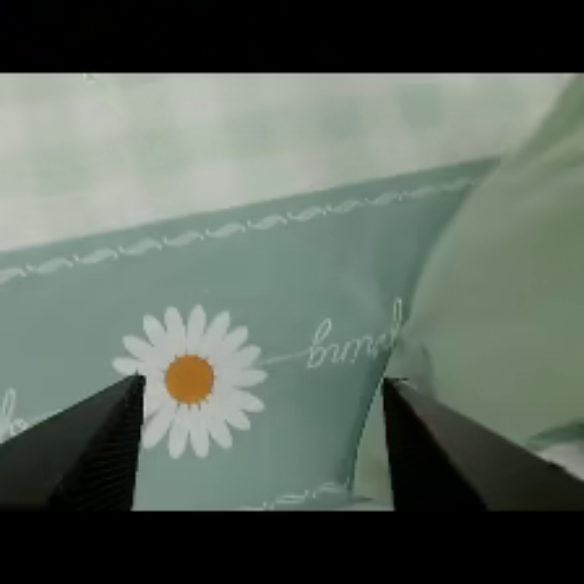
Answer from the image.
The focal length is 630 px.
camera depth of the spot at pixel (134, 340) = 19.1 inches
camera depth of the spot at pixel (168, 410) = 19.0 inches
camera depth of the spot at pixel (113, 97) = 20.2 inches
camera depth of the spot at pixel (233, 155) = 20.6 inches
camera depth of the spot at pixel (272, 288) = 20.2 inches
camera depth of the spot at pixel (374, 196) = 21.3 inches
